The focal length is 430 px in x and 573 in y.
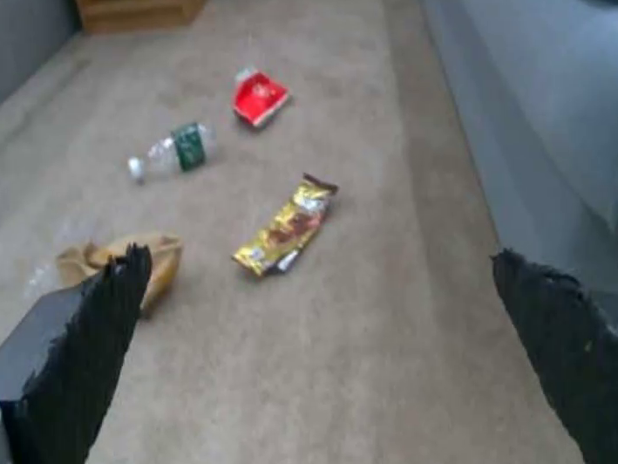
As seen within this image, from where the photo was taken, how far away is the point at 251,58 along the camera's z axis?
1267 mm

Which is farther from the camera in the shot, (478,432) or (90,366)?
(478,432)

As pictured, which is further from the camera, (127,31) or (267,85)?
(127,31)

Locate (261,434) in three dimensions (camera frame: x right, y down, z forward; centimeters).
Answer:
(-5.6, 17.7, 48.3)

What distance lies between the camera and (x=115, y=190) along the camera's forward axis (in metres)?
0.857

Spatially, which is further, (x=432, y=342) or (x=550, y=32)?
(x=432, y=342)

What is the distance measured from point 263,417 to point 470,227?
40.3 cm

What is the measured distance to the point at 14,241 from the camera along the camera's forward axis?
768 millimetres

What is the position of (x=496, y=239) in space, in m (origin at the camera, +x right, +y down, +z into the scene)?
(0.283, 0.010, 0.658)

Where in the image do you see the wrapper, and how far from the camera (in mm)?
(287,226), 714 mm

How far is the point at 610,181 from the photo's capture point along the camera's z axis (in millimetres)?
358

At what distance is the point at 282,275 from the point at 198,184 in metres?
0.290

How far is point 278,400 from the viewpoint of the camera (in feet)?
1.675

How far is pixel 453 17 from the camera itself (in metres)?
0.891

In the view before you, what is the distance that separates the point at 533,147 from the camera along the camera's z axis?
49.9cm

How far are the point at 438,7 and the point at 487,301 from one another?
0.680m

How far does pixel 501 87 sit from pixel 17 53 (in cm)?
137.7

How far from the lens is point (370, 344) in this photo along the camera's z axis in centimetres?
55.6
